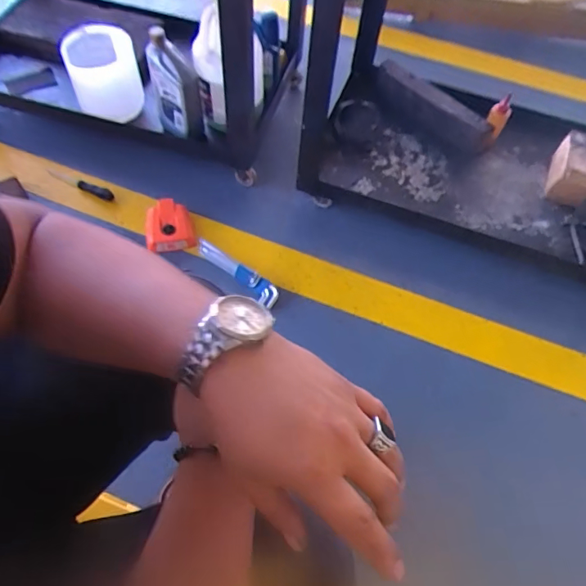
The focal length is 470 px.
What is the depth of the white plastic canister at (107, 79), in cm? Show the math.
Opposite edges: (102, 24), (102, 119)
Actual span ~ 24.1 cm
Apparent span = 119 - 24 = 95 px
Distance from the camera = focal length * actual span / apparent span = 470 * 24.1 / 95 = 119.2 cm
